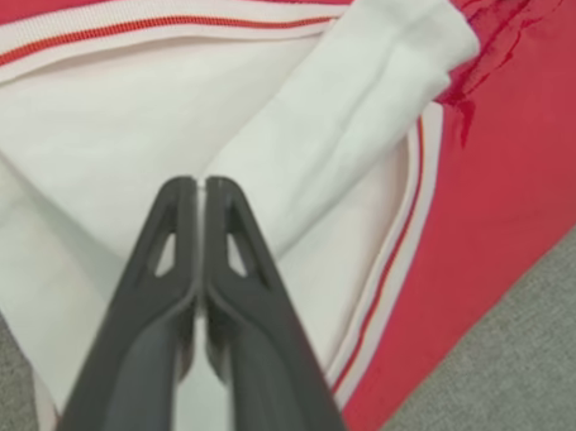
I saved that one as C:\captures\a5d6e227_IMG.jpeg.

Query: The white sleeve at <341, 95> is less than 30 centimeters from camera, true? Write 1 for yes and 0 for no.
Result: 1
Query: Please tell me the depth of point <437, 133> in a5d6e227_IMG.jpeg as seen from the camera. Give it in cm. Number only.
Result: 19.8
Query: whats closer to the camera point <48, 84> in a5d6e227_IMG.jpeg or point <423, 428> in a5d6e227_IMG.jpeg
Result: point <48, 84> in a5d6e227_IMG.jpeg
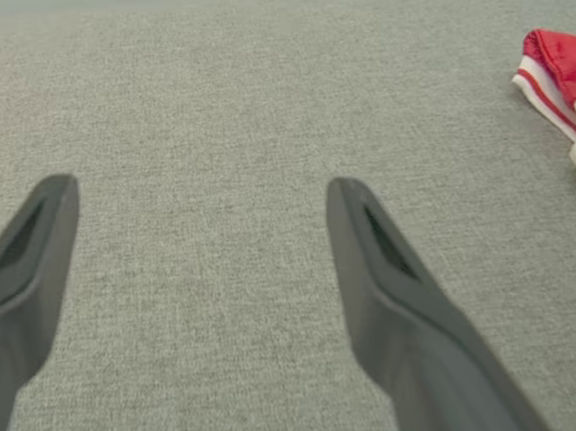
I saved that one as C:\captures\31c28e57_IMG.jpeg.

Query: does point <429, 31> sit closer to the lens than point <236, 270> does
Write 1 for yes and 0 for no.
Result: 0
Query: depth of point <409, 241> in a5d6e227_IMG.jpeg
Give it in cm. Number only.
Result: 18.6
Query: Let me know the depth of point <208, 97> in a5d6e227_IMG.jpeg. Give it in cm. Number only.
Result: 17.3
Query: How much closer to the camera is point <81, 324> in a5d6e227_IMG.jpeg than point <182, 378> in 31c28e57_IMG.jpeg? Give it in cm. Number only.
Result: 6.0
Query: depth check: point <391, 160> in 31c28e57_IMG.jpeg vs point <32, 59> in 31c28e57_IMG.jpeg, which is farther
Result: point <32, 59> in 31c28e57_IMG.jpeg
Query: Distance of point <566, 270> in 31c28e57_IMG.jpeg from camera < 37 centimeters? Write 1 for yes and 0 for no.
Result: 1
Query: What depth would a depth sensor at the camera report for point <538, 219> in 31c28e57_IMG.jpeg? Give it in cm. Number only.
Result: 26.2
